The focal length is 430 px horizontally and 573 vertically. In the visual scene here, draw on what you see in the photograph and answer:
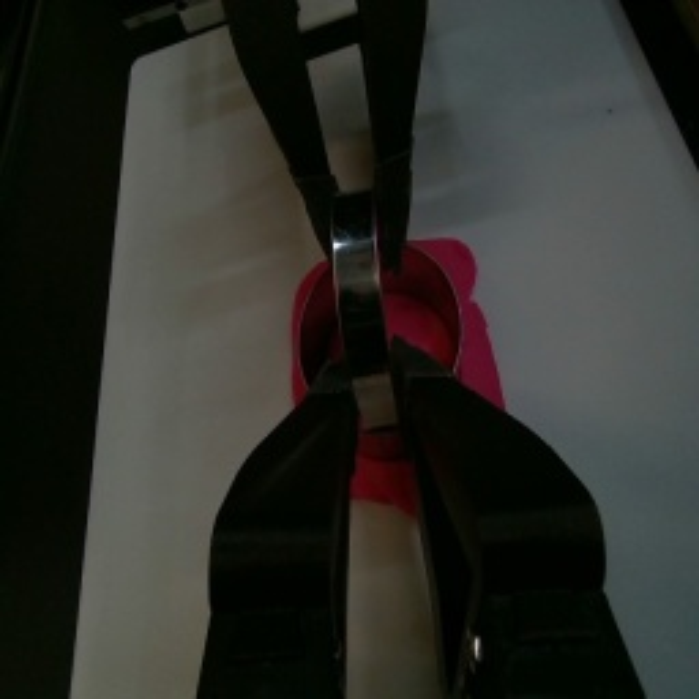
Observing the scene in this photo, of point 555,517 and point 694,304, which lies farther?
point 694,304

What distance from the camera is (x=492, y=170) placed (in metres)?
0.242

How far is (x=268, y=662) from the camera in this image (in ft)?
0.214

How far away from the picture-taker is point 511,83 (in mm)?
255

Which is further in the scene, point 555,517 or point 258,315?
point 258,315

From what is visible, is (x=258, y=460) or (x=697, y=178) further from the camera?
(x=697, y=178)

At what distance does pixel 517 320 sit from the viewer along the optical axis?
21.7cm

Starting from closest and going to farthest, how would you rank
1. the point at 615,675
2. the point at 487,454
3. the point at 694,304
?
the point at 615,675 < the point at 487,454 < the point at 694,304

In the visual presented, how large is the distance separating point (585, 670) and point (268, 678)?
4.7cm

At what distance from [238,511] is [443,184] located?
0.206 m

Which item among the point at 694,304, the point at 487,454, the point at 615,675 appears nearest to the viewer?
the point at 615,675

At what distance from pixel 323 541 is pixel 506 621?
3.1cm

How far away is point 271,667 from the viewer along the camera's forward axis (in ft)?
0.213

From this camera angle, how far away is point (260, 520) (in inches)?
2.92

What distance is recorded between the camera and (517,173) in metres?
0.239

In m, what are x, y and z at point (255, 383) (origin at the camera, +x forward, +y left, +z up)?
(0.234, 0.050, -0.014)

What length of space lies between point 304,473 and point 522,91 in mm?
241

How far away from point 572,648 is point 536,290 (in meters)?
0.177

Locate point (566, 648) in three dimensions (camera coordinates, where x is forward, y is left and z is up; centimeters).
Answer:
(6.5, -3.4, -3.4)

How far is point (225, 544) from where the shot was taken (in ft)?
0.234

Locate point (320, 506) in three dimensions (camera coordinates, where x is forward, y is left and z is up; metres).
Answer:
(0.079, 0.005, -0.022)

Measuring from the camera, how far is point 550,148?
0.239m
